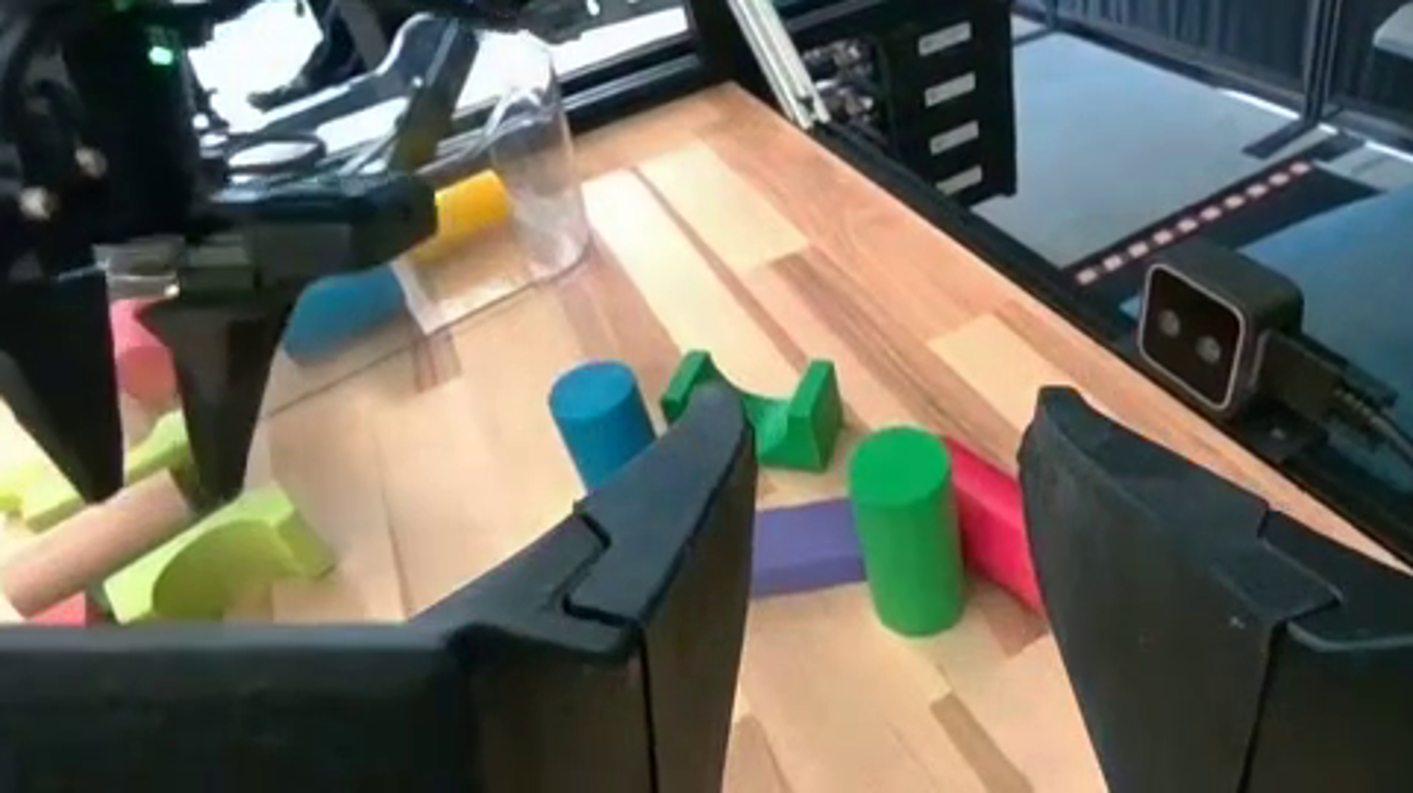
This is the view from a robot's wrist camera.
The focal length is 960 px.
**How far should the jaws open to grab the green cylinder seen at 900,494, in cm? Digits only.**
2.7

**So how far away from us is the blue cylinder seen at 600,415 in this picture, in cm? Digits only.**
30.3

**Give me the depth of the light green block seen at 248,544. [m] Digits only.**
0.338

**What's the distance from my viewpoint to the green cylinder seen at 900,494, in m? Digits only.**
0.255

